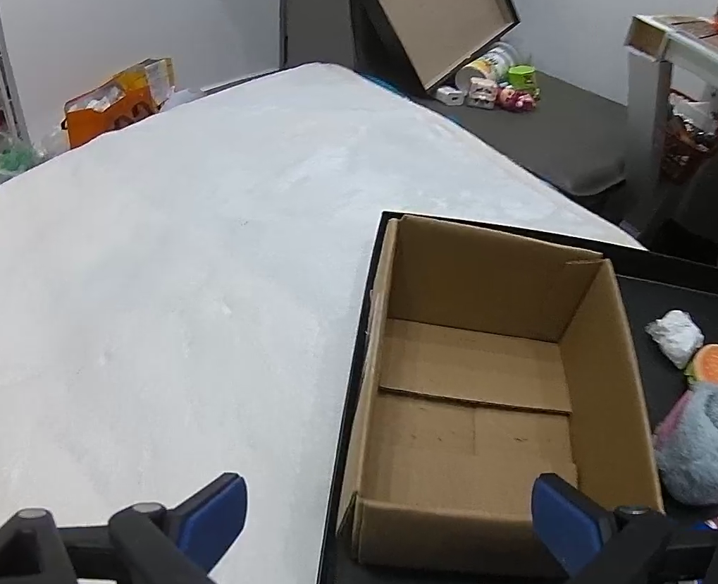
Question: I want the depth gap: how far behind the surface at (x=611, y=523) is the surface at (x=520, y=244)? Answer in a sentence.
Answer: The additional distance from the camera to the surface at (x=520, y=244), beyond the surface at (x=611, y=523), is 22.8cm.

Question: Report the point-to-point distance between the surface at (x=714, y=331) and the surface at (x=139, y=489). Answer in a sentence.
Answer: A string stretched from the surface at (x=714, y=331) to the surface at (x=139, y=489) would measure 47.3cm.

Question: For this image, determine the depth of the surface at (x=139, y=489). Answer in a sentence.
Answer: In camera coordinates, the surface at (x=139, y=489) has a depth of 28.1cm.

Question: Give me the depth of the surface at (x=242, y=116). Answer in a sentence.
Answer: The surface at (x=242, y=116) sits 62.0cm from the camera.

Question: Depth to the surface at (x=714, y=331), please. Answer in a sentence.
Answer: The picture puts the surface at (x=714, y=331) at a depth of 39.0cm.

